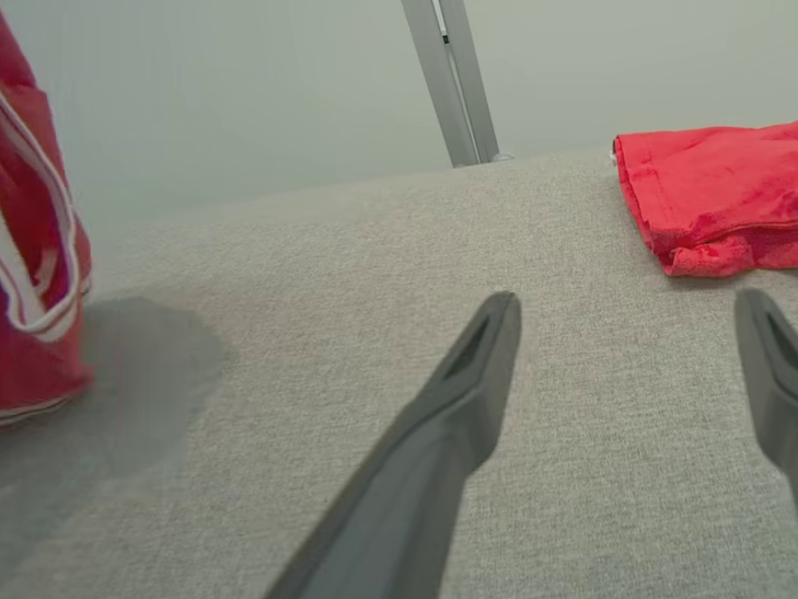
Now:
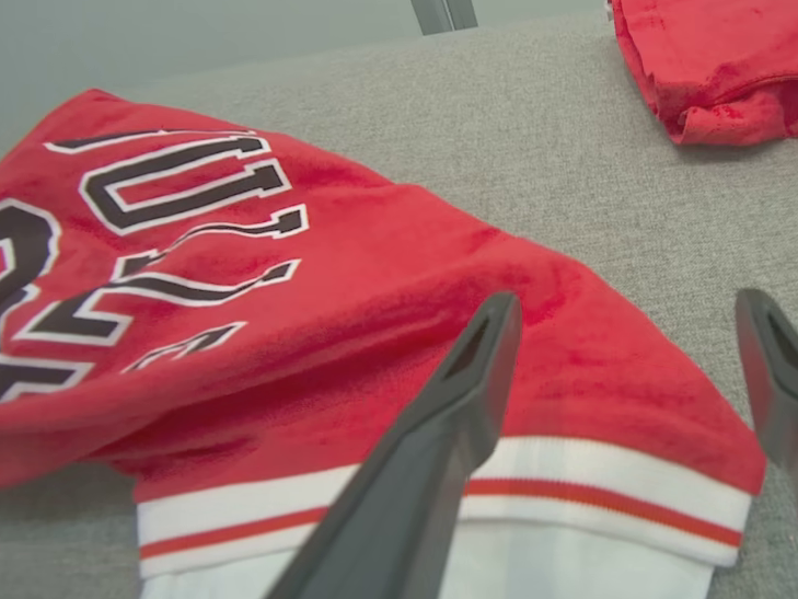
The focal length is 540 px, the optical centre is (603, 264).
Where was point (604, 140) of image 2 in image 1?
[610, 269]
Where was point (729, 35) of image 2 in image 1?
[708, 189]
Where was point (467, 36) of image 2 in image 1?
[495, 171]
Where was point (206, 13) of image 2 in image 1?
[261, 138]
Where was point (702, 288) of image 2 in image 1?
[687, 394]
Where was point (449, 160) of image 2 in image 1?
[484, 285]
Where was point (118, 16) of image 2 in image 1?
[183, 139]
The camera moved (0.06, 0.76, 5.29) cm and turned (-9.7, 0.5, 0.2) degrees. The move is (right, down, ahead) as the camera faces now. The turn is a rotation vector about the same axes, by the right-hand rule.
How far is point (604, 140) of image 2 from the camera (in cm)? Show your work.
Same point in image 1: (610, 269)
Lens distortion: small
With the camera's turn undone = (610, 269) rotated by (9.7, -0.5, -0.2) degrees = (605, 177)
Shift in y = 177 - 140 = 37 px
Pixels from centre = 177 - 264 = -87 px
Depth = (focal length · move down - pixels from centre · move ahead) / shift = (540 · 0.76 - (-87) · 5.29) / 37 = (410.4 - (-460.23)) / 37 = 870.63 / 37 = 23.5 cm
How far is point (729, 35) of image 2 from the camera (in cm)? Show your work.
Same point in image 1: (708, 189)
Lens distortion: small
With the camera's turn undone = (708, 189) rotated by (9.7, -0.5, -0.2) degrees = (707, 92)
Shift in y = 92 - 35 = 57 px
Pixels from centre = 92 - 264 = -172 px
Depth = (focal length · move down - pixels from centre · move ahead) / shift = (540 · 0.76 - (-172) · 5.29) / 57 = (410.4 - (-909.88)) / 57 = 1320.28 / 57 = 23.2 cm
